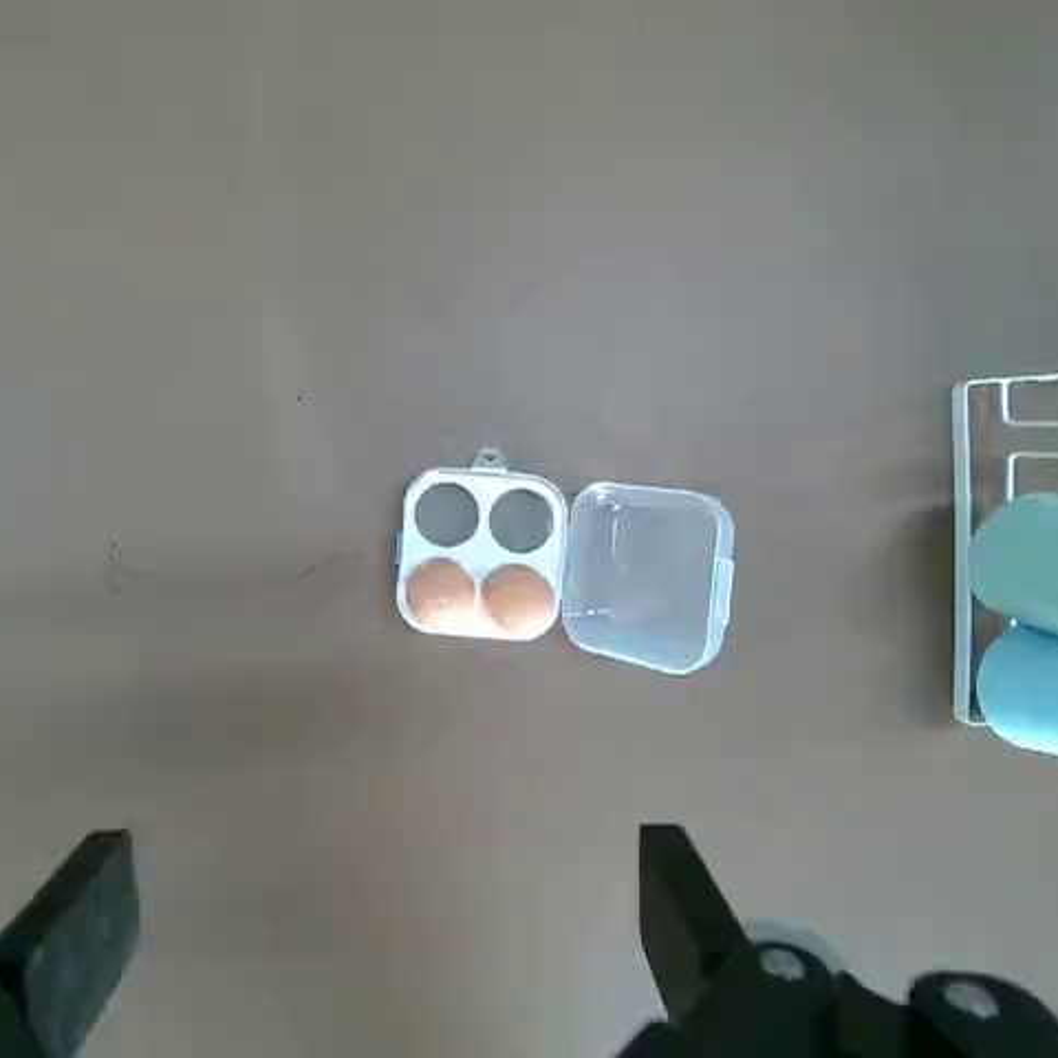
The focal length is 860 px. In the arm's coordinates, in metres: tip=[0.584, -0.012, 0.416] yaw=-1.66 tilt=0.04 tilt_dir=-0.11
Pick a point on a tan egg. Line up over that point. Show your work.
Tan egg: at (519, 596)
Spot straight below the gripper: (429, 578)
Gap right in the picture ≈ 0.054 m
Gap up in the picture ≈ -0.011 m
Picture right, in the arm's axes = (cos(yaw), sin(yaw)) = (cos(-1.66), sin(-1.66)) = (-0.089, -0.996)
Picture up, in the arm's axes = (-sin(yaw), cos(yaw)) = (0.996, -0.089)
Move = gap right × picture right + gap up × picture up = 0.054 × (-0.089, -0.996) + (-0.011) × (0.996, -0.089) = (-0.016, -0.053) m
Target = tip + move = (0.584, -0.012) + (-0.016, -0.053) = (0.568, -0.065) m
Distance to move = √((-0.016)² + (-0.053)²) = 0.055 m
Lined up to begin with (within 0.02 m)? 0.055 ≥ 0.02, so no
